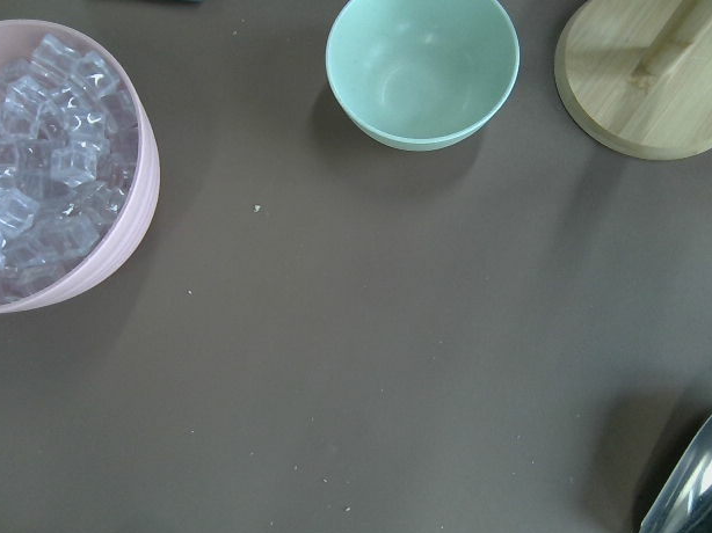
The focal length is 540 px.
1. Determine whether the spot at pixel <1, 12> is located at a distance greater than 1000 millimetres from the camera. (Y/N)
N
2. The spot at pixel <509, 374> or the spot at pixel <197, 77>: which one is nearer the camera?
The spot at pixel <509, 374>
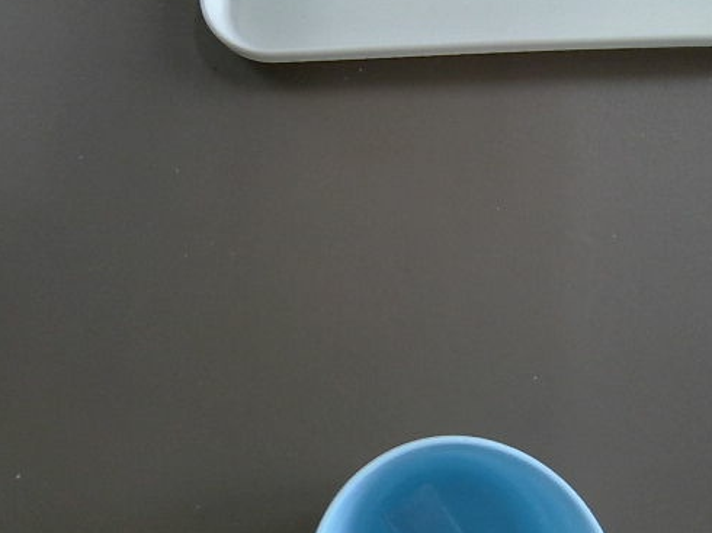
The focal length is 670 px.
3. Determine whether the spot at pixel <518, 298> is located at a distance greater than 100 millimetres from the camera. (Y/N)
Y
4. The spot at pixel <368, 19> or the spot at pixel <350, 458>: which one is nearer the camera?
The spot at pixel <350, 458>
